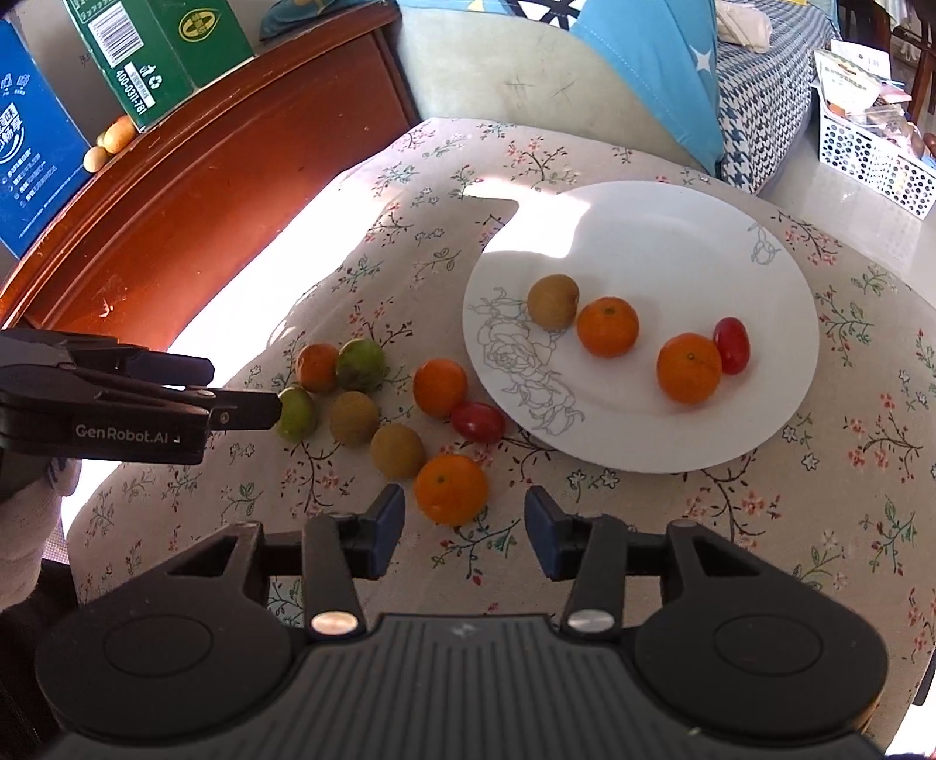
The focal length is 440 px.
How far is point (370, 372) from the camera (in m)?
0.24
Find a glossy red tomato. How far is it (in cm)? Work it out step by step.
Pixel: (477, 421)
Opposite edges: (450, 417), (505, 428)
Span in pixels = sqrt((505 - 450)^2 + (428 - 417)^2) = 56 px
Physical span: about 2.8 cm
Depth = focal length * physical span / span in pixels = 440 * 2.8 / 56 = 22.0 cm
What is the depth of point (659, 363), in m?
0.19
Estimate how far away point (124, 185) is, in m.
0.24
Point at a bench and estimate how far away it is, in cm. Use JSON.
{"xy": [224, 214], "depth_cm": 33.7}
